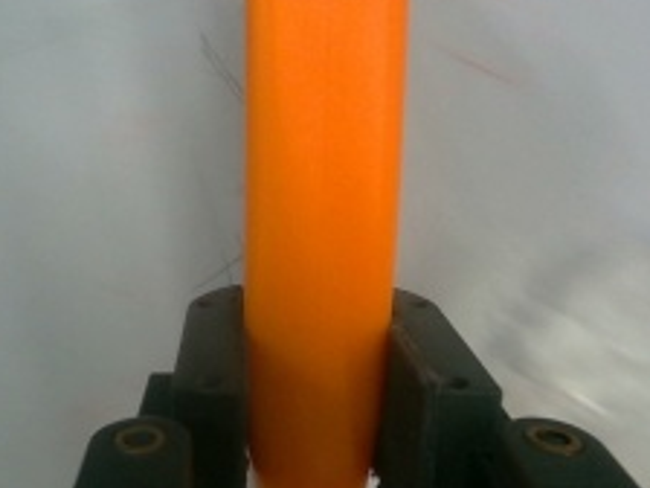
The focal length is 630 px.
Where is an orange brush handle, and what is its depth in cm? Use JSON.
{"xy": [326, 1], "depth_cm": 8.0}
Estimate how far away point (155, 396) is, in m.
0.087
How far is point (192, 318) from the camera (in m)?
0.098
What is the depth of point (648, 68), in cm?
17.2
